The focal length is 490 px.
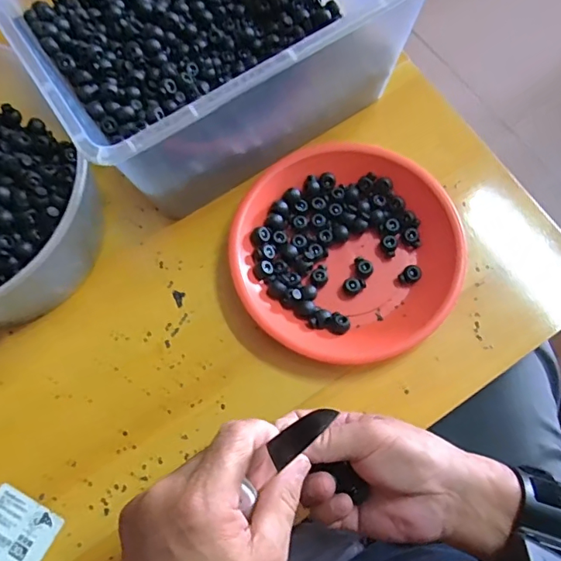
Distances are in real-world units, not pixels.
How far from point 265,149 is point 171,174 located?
0.273ft

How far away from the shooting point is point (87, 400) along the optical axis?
1.342ft

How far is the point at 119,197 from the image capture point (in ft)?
1.513

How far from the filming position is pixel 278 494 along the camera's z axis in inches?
10.80

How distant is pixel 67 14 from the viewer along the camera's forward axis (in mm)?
481

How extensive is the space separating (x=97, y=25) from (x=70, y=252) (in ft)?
0.727

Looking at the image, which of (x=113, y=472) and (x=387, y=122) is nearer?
(x=113, y=472)

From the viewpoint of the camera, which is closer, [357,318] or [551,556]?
[551,556]

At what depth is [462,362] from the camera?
0.399m

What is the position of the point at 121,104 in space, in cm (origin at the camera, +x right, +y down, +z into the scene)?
(-13.9, -15.4, 45.0)

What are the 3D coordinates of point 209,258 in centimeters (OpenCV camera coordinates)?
(-6.3, -1.9, 44.2)

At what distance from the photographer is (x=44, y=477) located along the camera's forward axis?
1.277 feet

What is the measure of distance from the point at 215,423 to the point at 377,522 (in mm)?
155

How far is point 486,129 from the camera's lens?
100.4cm

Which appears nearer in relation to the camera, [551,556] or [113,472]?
[551,556]

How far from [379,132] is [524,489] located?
1.162 ft

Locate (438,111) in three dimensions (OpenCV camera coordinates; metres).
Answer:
(0.153, -0.162, 0.472)

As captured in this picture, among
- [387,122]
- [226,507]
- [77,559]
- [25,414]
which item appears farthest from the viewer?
[387,122]

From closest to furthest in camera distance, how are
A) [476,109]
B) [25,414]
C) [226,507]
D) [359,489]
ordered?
[226,507]
[359,489]
[25,414]
[476,109]

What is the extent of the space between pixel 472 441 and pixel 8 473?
379 millimetres

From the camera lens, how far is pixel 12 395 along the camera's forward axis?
414 millimetres

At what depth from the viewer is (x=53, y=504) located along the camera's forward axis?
382 mm

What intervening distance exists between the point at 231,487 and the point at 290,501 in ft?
0.143
